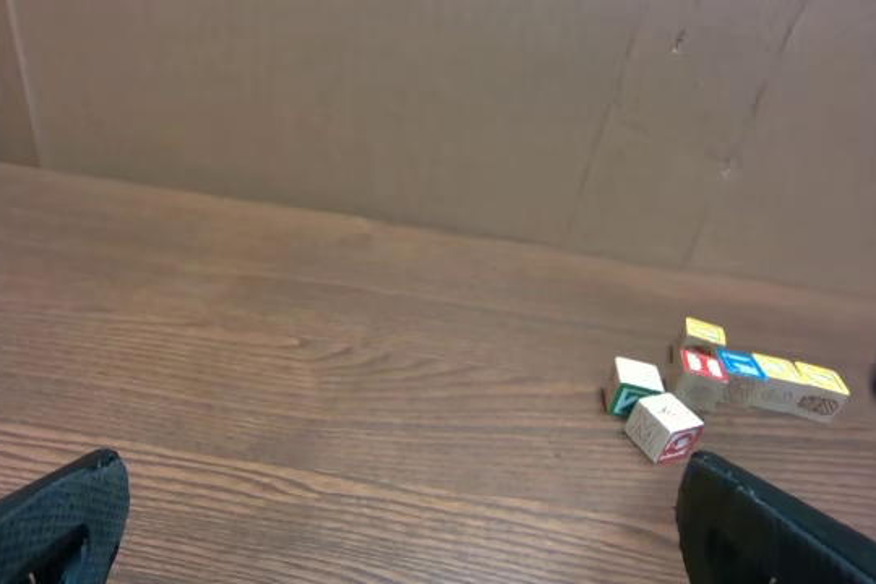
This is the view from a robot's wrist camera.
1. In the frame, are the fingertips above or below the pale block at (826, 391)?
In the frame, the fingertips are below the pale block at (826, 391).
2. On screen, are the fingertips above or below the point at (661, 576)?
The fingertips appear above the point at (661, 576) in the picture.
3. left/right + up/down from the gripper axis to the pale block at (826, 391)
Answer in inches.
You'd move 12.6 inches to the right and 6.5 inches down.
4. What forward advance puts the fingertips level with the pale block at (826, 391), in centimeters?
The pale block at (826, 391): 24.6 centimeters.
